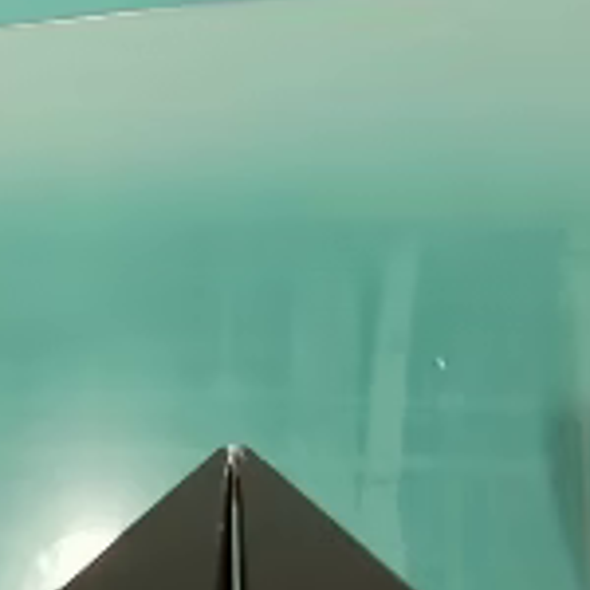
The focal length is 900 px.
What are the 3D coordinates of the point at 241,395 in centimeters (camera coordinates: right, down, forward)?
(-3.1, 5.9, 52.9)

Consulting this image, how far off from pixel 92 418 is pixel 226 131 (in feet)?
0.671

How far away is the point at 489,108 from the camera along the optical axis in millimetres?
571

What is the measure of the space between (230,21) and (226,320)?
21.2cm

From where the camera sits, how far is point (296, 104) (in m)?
0.590

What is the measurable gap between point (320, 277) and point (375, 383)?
0.240ft

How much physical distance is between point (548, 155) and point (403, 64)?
4.22 inches

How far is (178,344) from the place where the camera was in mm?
544

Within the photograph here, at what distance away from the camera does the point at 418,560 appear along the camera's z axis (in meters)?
0.487

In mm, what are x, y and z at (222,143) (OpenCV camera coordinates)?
(-47, -98, 587)

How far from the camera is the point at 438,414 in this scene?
51.2 centimetres

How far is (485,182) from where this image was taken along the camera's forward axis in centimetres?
55.5

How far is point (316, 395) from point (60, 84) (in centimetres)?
28.6

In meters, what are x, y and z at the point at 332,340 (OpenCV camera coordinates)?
(0.022, 0.027, 0.534)

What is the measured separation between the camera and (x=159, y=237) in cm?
57.0

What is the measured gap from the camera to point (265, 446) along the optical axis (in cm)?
51.7

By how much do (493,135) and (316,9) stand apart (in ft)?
0.483

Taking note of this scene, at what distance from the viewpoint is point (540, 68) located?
576mm
